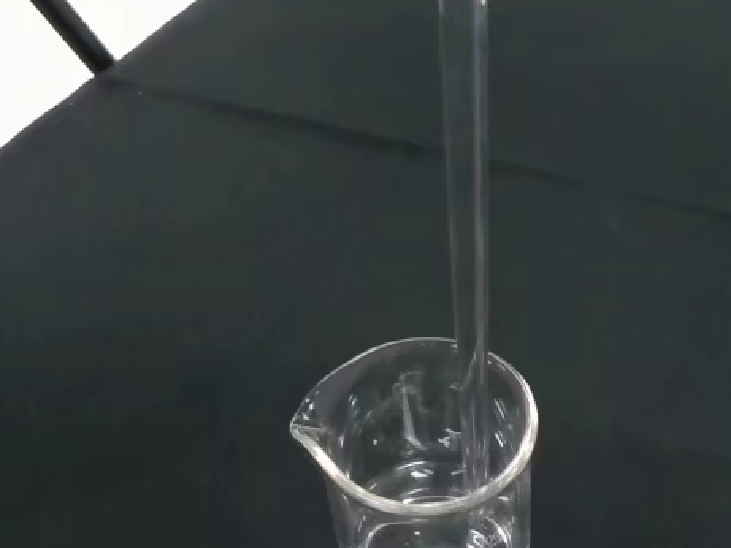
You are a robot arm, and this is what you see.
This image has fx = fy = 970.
Q: In this image, is pixel column 138, row 15 over 1 m away from the camera?
A: No
Q: In this image, is pixel column 91, row 325 over 0.3 m away from the camera?
A: Yes
Q: In this image, is pixel column 711, row 472 over 0.3 m away from the camera?
A: Yes
